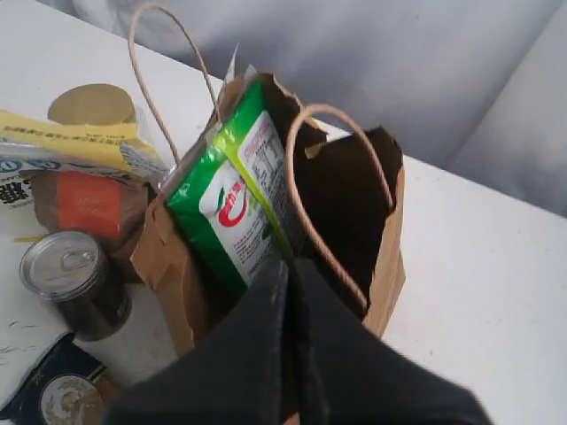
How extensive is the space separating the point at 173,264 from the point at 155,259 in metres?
0.020

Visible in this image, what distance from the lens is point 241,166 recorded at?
364mm

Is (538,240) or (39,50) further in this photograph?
(39,50)

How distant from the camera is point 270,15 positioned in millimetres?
806

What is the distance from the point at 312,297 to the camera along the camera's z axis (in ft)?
0.301

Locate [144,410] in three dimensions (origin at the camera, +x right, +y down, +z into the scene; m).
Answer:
(-0.016, 0.025, 0.051)

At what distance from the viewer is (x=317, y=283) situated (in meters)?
0.099

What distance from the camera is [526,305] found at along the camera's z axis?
0.545 metres

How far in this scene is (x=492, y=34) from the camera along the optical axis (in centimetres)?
65.6

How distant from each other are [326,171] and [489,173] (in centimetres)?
51.4

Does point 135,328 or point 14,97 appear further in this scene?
point 14,97

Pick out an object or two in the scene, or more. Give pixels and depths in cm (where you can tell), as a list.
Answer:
- gold-lidded jar (91,104): 51.8 cm
- paper bag (390,257)
- snack bag (235,208): 35.9 cm

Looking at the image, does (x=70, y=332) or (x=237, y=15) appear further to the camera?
(x=237, y=15)

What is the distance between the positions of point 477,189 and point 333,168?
15.81 inches

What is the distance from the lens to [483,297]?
550 mm

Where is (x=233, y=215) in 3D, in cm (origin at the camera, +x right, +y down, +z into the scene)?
(-4.0, 1.8, 35.9)

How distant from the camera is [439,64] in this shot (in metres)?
0.721

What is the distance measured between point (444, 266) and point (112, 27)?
0.884m
